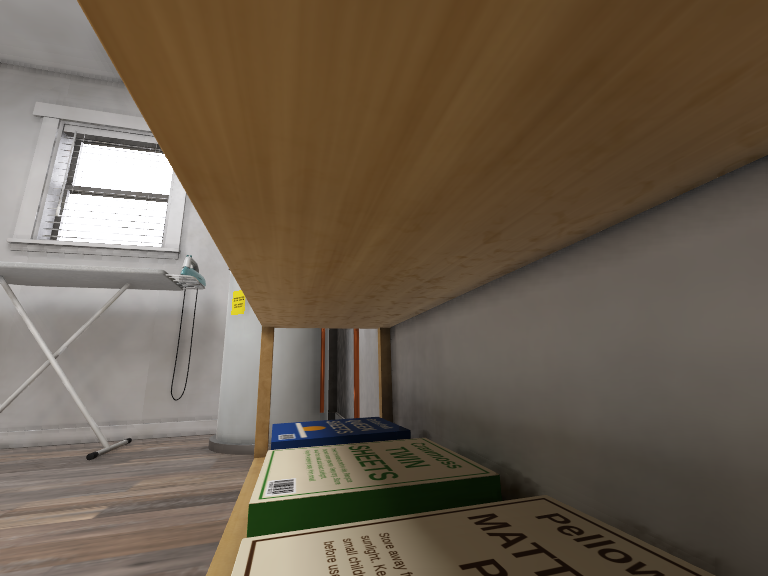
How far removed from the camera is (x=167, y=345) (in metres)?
2.062

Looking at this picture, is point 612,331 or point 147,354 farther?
point 147,354

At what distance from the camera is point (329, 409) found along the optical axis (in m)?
2.222

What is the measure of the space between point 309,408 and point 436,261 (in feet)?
4.681

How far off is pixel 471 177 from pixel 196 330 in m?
2.282

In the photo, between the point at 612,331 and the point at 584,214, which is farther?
the point at 612,331

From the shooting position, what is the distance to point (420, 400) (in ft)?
2.741

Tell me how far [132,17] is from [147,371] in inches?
93.04

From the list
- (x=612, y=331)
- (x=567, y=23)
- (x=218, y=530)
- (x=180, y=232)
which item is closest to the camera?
(x=567, y=23)

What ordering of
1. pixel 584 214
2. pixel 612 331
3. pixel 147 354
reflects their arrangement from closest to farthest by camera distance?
pixel 584 214, pixel 612 331, pixel 147 354

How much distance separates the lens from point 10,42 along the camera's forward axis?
2068 millimetres

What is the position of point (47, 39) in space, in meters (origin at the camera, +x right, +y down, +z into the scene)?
(-2.064, -1.524, 2.056)

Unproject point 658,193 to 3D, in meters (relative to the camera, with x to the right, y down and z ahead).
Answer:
(0.231, -0.079, 0.282)

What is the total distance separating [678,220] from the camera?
289mm

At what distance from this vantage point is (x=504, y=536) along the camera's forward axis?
269 millimetres

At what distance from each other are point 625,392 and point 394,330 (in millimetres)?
767

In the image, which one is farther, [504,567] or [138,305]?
[138,305]

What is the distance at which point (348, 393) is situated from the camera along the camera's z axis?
183.5 centimetres

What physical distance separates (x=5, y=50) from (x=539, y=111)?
343.9 centimetres

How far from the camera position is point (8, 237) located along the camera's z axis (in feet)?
6.489

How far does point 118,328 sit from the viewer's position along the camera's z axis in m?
2.015

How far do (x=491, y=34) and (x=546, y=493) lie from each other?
19.21 inches

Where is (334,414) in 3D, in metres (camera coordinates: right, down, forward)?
(-0.326, 0.834, 2.211)
